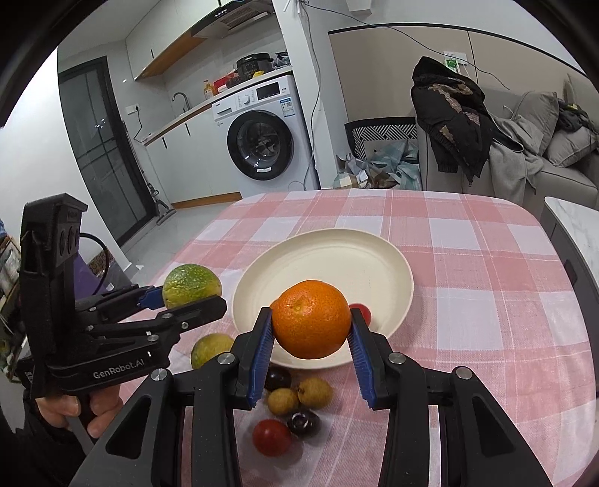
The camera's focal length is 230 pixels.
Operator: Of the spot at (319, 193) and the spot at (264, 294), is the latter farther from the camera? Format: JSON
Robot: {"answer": false}
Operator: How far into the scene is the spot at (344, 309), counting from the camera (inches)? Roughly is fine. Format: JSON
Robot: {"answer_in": 4}
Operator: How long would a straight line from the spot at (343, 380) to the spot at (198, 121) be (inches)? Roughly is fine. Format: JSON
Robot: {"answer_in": 74}
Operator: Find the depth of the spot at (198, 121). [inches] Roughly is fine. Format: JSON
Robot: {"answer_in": 54}
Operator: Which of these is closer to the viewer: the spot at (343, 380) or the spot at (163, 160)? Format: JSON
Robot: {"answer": "spot at (343, 380)"}
